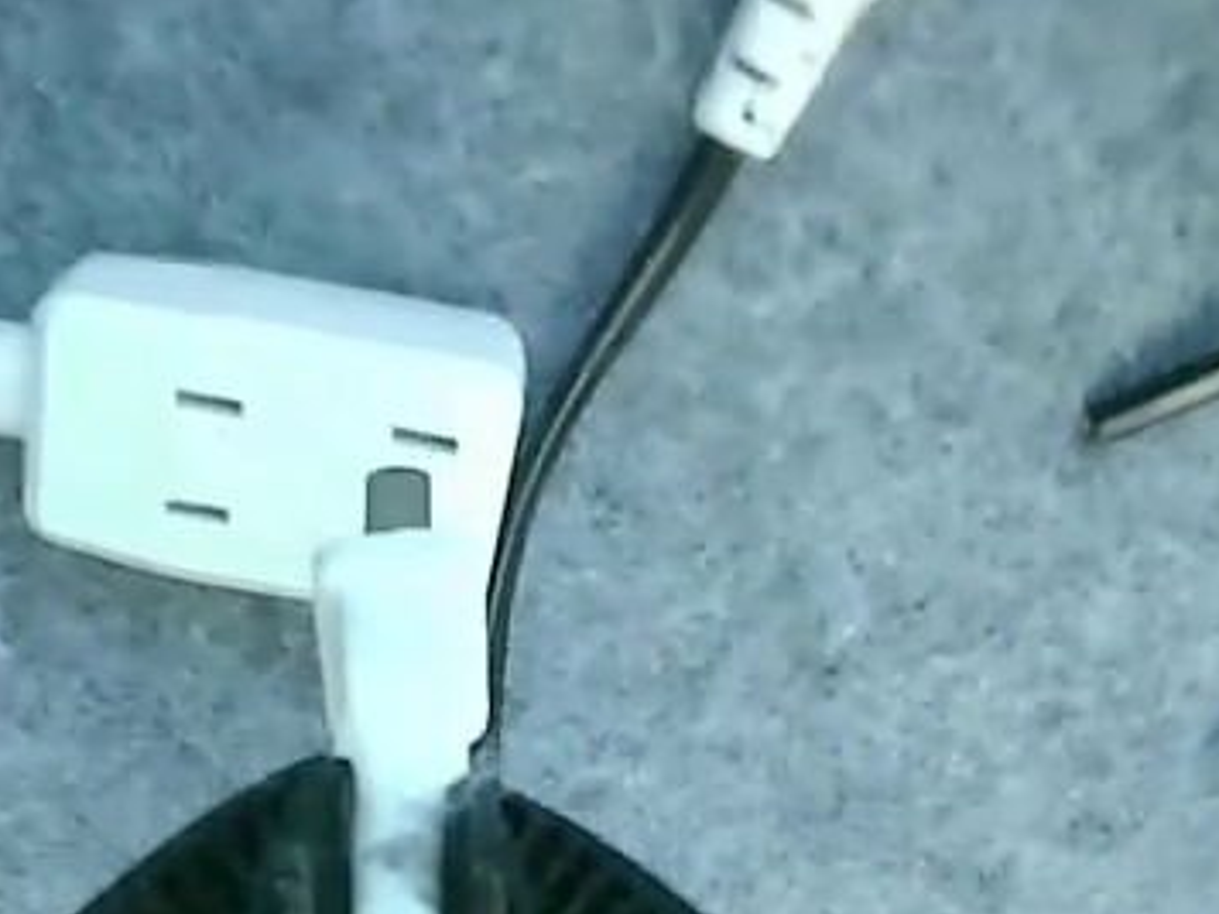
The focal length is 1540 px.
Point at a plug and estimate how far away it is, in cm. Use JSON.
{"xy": [200, 415], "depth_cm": 15.6}
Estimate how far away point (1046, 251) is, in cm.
16.2
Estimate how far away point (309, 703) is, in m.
0.189
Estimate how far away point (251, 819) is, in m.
0.122
